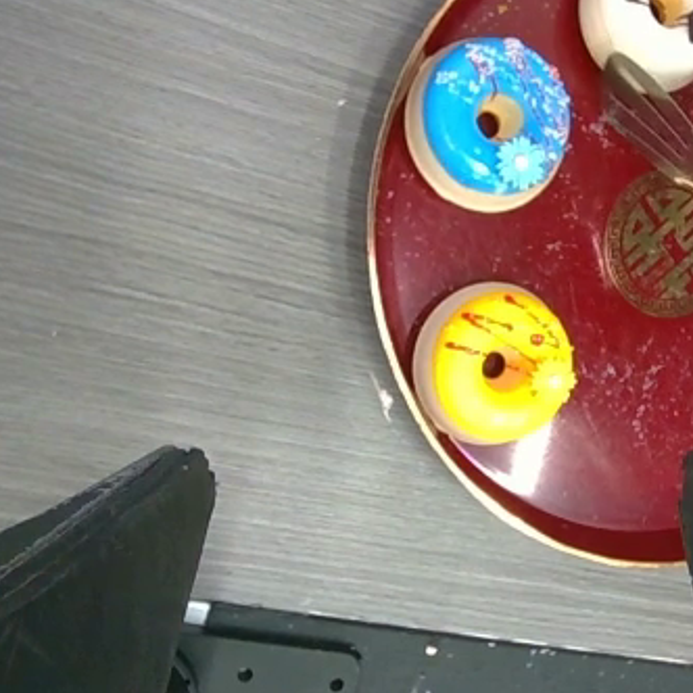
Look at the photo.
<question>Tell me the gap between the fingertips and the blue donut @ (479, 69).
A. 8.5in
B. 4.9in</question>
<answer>A</answer>
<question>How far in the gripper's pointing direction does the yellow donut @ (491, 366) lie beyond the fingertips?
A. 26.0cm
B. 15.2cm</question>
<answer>B</answer>
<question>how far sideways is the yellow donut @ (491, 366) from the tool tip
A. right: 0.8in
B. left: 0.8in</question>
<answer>A</answer>
